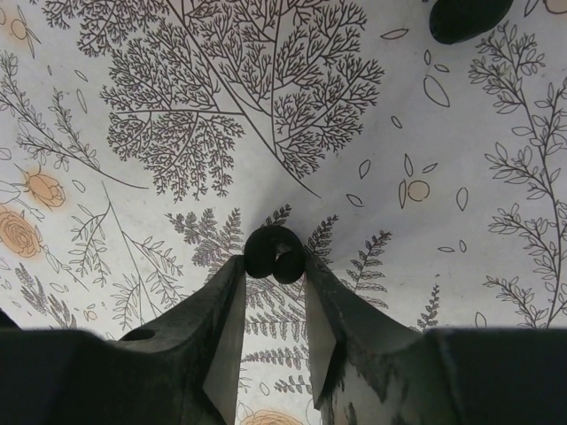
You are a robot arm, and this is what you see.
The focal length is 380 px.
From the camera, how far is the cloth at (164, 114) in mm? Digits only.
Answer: 142
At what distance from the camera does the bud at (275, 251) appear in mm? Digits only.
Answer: 145
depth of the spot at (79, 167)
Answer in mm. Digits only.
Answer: 163
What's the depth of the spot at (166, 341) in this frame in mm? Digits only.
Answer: 67
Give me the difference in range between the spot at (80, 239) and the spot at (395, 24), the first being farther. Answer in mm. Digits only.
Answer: 72
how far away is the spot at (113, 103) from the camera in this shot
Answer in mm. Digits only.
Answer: 145
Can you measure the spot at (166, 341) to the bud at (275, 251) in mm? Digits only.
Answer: 80
